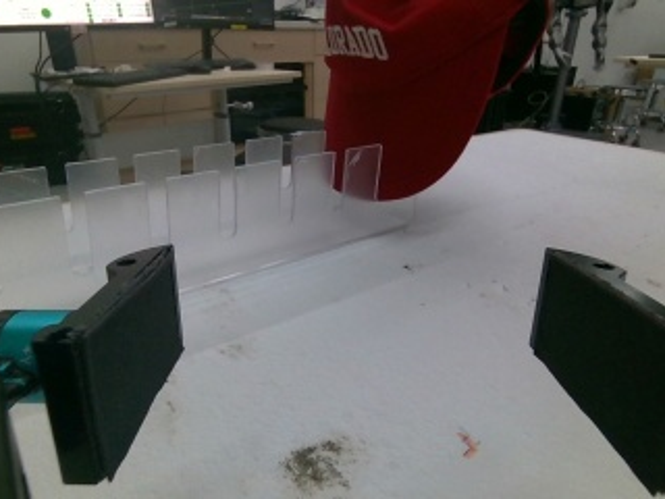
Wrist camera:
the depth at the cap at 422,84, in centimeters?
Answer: About 28.7 centimeters from the camera.
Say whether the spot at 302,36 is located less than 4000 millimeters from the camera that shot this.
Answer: yes
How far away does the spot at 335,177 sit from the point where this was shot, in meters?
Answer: 0.293 meters or so.
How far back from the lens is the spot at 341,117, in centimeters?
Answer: I'd say 32.0 centimeters.
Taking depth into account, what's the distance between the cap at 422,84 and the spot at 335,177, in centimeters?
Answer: It's about 8.0 centimeters.
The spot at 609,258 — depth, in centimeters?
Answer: 31.1 centimeters or so.
